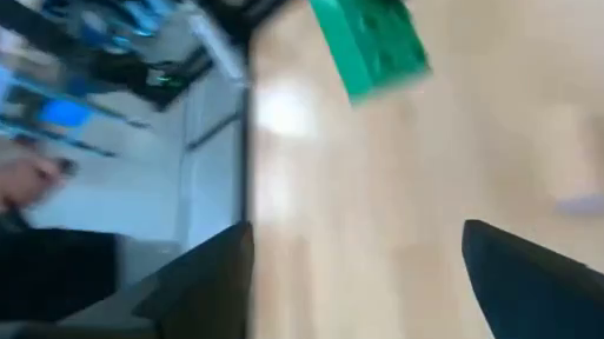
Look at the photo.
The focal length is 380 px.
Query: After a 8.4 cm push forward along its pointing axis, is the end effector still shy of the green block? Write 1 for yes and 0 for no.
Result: 0
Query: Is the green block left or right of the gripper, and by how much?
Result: right 0.3 cm
